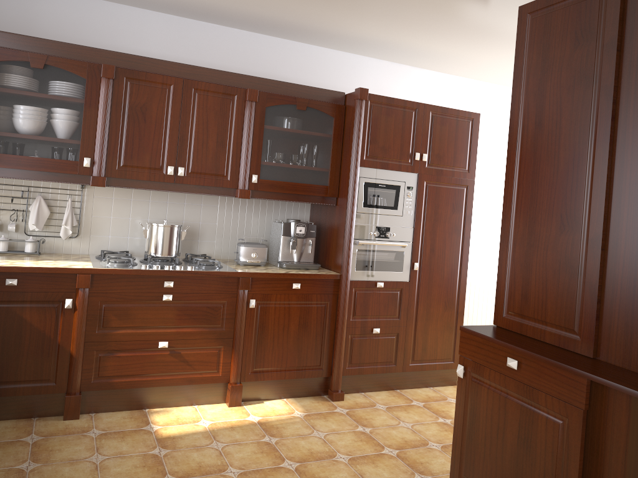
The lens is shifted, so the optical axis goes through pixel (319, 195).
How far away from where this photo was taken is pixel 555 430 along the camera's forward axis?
186cm

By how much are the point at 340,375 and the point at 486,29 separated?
2.40 meters

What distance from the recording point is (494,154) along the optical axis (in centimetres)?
489

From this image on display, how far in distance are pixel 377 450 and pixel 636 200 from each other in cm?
183

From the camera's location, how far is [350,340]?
3.68m

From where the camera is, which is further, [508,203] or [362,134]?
[362,134]

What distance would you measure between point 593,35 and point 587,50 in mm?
55

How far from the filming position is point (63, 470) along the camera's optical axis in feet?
7.92

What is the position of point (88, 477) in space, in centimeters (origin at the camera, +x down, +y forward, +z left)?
(122, 238, 99)

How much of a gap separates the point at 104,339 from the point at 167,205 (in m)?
1.01

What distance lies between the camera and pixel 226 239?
12.8 feet

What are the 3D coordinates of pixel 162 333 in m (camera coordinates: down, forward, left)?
(0.80, 3.16, 0.90)

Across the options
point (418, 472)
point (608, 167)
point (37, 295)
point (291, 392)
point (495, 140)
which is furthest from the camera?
point (495, 140)

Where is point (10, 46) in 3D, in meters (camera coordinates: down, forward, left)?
(-0.79, 2.93, 1.64)

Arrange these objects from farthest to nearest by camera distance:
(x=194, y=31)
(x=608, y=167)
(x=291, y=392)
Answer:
(x=194, y=31) > (x=291, y=392) > (x=608, y=167)

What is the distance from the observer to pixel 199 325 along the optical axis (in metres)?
3.25

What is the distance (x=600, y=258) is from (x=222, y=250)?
2.57m

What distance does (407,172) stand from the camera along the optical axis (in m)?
3.84

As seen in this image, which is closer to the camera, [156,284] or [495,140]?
[156,284]

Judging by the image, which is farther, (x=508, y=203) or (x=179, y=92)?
(x=179, y=92)

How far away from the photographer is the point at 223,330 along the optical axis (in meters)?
3.31

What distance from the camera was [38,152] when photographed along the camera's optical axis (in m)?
2.99

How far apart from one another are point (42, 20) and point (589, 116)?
312cm
